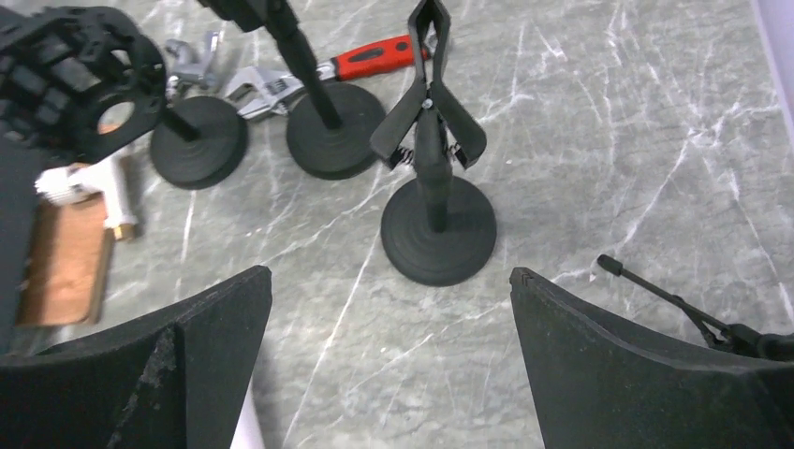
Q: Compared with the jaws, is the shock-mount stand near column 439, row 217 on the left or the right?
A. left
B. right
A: B.
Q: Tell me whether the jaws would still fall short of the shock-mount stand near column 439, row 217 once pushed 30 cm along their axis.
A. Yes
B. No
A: B.
